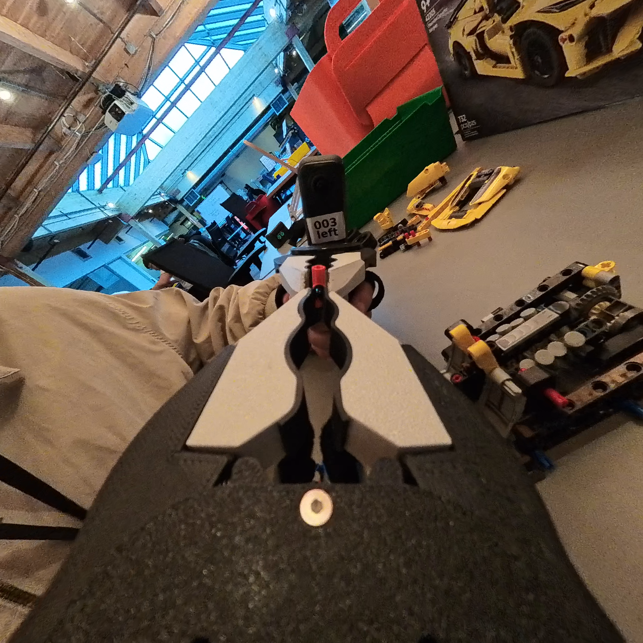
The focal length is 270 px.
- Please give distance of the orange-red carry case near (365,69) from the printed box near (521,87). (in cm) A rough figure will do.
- roughly 38 cm
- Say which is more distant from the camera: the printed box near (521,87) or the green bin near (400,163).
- the green bin
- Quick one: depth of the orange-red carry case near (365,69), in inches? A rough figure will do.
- roughly 23 in
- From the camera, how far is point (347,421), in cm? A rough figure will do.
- roughly 7 cm
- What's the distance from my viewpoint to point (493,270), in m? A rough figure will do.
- roughly 0.25 m
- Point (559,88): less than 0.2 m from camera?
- no
